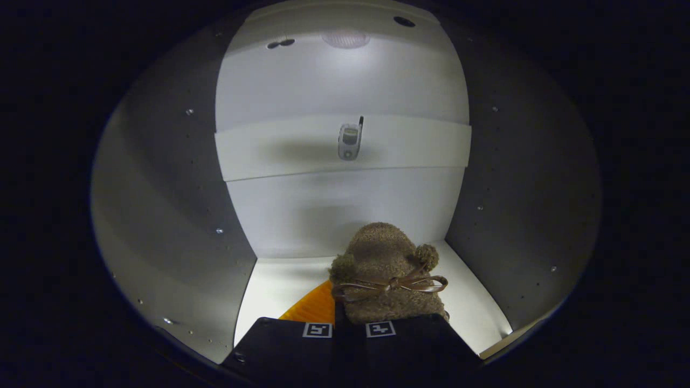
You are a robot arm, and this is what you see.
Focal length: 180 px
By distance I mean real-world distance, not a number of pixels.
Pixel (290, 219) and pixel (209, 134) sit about 0.166 metres from each other.
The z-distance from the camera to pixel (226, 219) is 0.186 metres.
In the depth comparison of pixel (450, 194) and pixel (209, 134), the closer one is pixel (209, 134).
